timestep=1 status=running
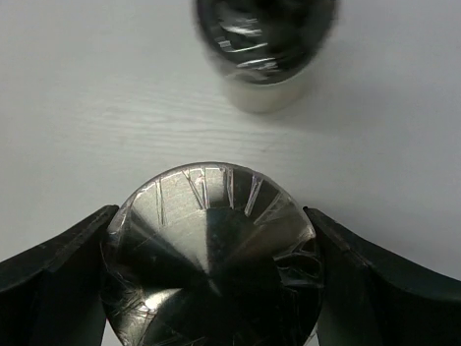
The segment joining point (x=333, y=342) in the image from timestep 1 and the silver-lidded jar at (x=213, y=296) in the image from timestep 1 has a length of 4 centimeters.
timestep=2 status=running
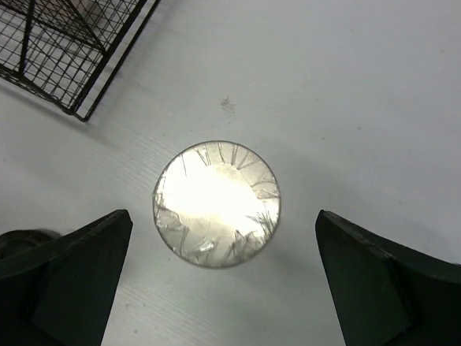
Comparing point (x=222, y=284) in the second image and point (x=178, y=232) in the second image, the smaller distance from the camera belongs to point (x=178, y=232) in the second image.
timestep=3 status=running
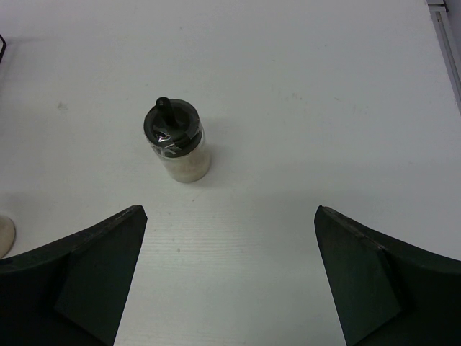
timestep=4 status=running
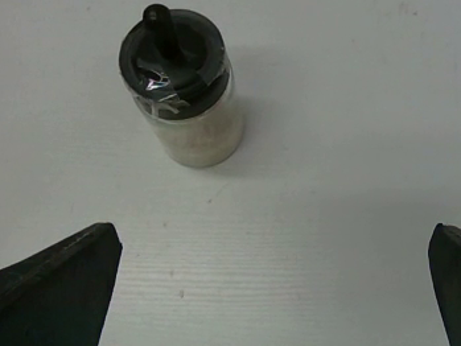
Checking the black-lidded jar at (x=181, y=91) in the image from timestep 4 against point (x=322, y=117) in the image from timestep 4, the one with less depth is the black-lidded jar at (x=181, y=91) in the image from timestep 4.
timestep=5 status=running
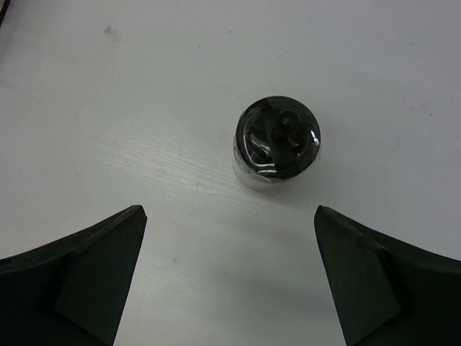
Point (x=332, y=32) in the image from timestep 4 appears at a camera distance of 41 centimeters.
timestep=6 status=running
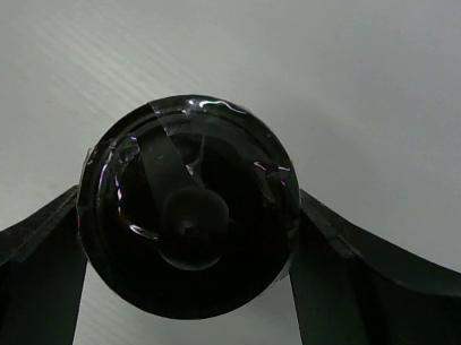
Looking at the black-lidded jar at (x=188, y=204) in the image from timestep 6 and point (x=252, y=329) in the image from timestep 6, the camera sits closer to the black-lidded jar at (x=188, y=204) in the image from timestep 6.
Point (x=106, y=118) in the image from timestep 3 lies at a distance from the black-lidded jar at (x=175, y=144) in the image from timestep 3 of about 20 centimeters.
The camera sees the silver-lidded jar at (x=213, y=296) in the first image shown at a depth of 10 centimeters.
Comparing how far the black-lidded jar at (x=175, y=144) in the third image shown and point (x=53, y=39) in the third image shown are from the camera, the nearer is the black-lidded jar at (x=175, y=144) in the third image shown.
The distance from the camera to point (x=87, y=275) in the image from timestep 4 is 13 centimeters.
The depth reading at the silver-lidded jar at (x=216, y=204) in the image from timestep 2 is 16 centimeters.
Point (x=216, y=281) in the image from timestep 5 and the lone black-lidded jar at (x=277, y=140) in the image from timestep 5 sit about 17 centimeters from each other.
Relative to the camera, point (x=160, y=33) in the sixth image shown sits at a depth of 23 centimeters.
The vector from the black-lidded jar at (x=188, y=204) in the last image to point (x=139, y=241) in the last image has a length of 2 centimeters.
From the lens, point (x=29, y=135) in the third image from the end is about 41 centimeters away.
